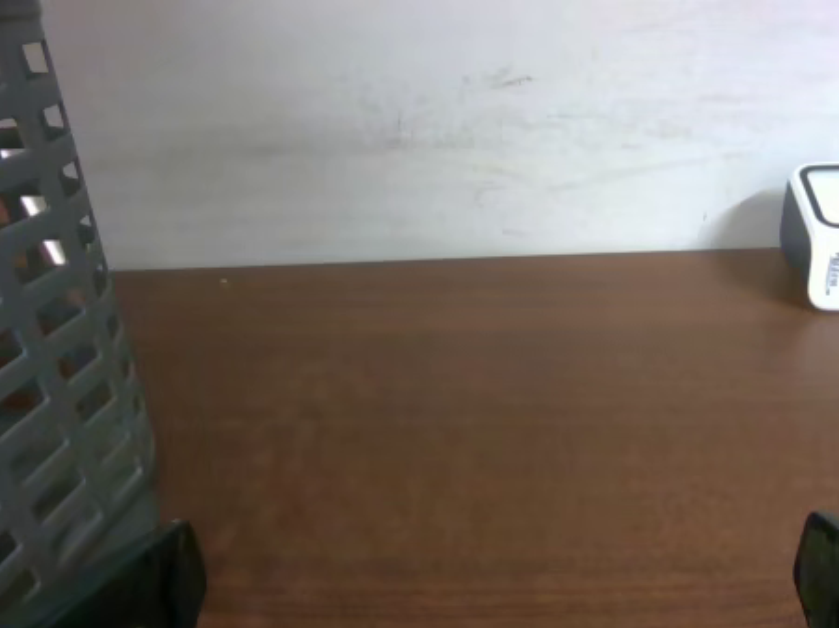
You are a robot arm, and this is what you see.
How much further along its pointing direction must the tool tip go to reach the level of the grey slotted basket at (66, 433)?
A. 75 mm B. 142 mm
B.
Relative to where the hand is now, is the grey slotted basket at (66, 433) left or right?
A. left B. right
A.
